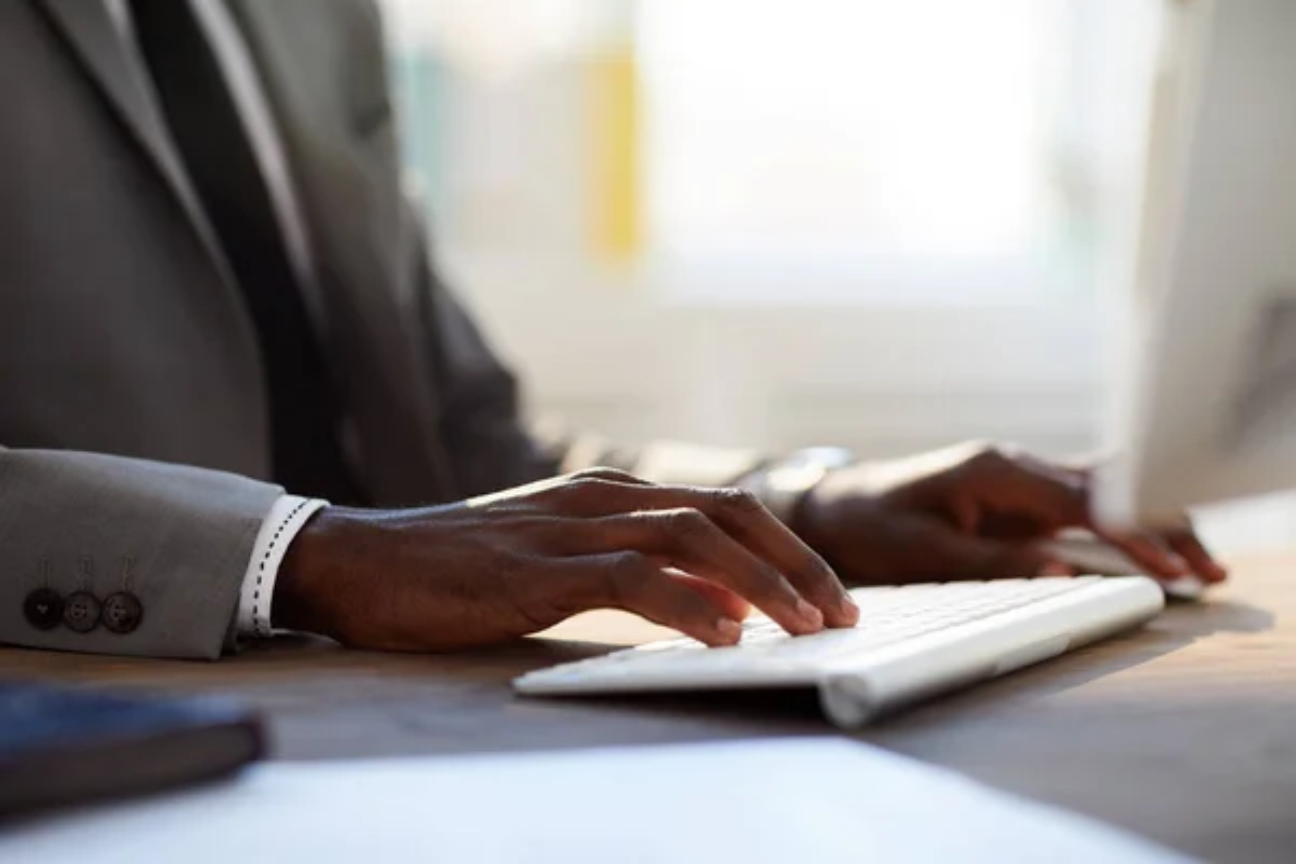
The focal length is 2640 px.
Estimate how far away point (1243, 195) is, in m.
0.908
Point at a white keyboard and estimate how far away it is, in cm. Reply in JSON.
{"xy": [884, 642], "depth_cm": 89.5}
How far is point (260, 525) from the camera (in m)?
0.991
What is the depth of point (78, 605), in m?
0.992
